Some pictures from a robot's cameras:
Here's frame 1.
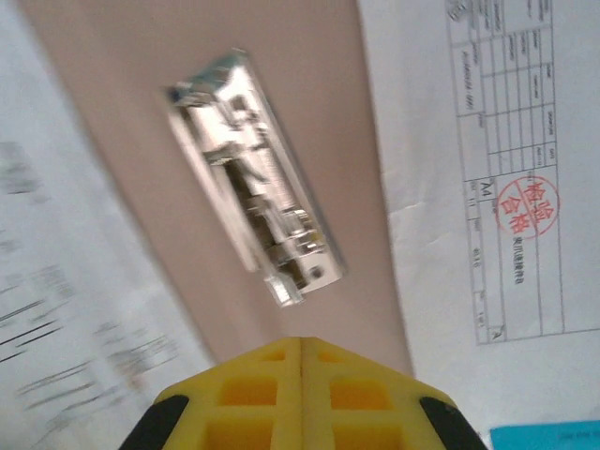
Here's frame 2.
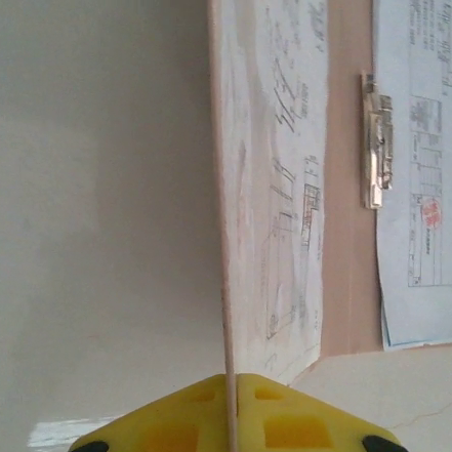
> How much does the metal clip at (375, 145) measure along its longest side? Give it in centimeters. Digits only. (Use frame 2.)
9.1
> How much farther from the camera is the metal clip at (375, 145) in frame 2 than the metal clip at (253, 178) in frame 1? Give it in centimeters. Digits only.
13.7
